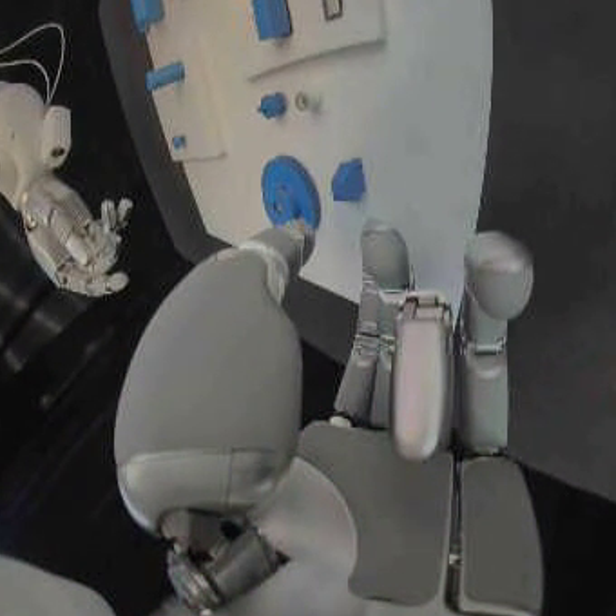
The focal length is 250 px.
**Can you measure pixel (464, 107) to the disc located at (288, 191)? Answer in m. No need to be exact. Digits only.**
0.13

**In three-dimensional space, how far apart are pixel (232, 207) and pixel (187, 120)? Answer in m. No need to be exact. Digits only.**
0.10

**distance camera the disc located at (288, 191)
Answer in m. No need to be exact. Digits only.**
0.18

